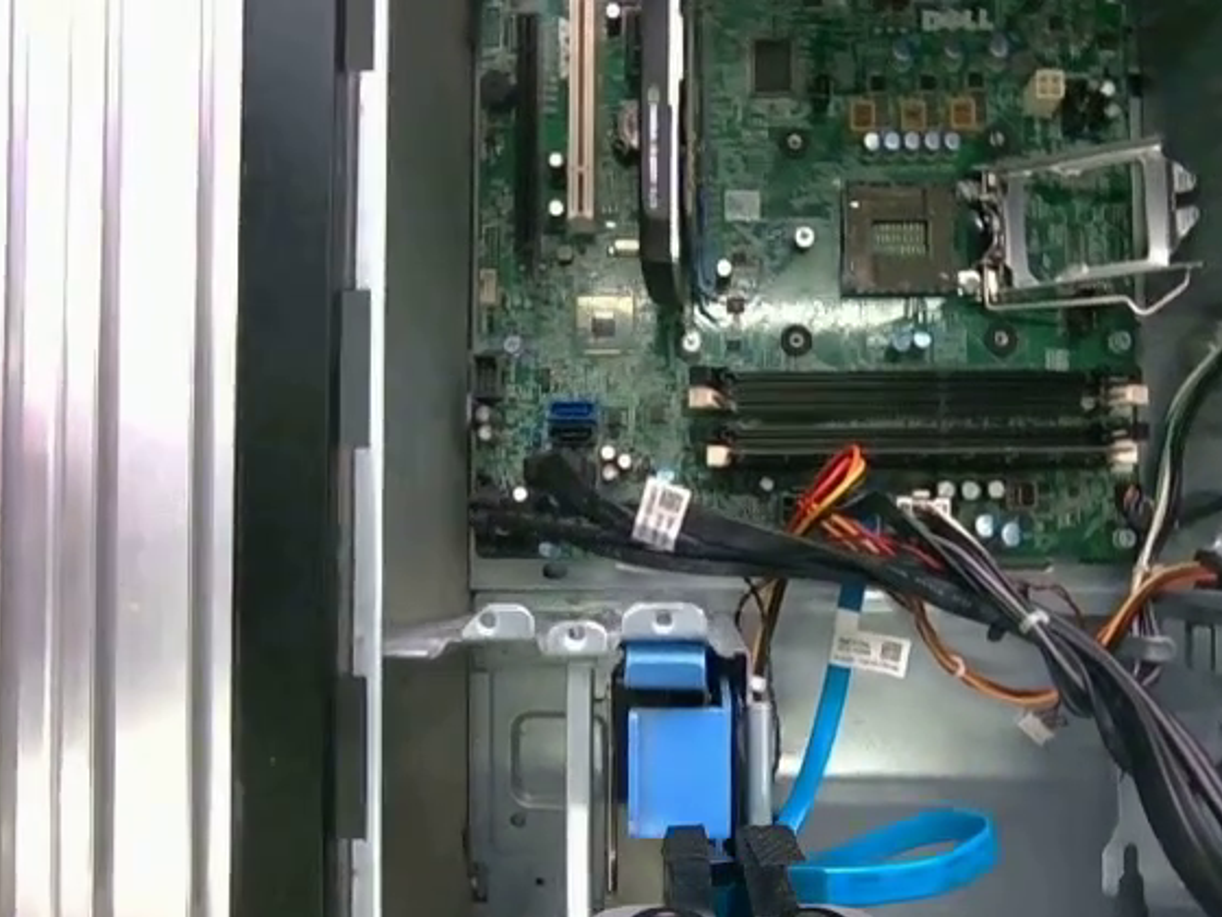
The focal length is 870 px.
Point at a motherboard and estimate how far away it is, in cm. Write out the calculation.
Pixel: (740, 223)
Edges: (476, 281), (1094, 281)
Size in the image = 1094 - 476 = 618 px
Actual size ≈ 22.1 cm
Distance from the camera = focal length * actual size / size in the image = 870 * 22.1 / 618 = 31.1 cm
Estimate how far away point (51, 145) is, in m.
0.350
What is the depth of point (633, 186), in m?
0.325
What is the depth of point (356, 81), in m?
0.171
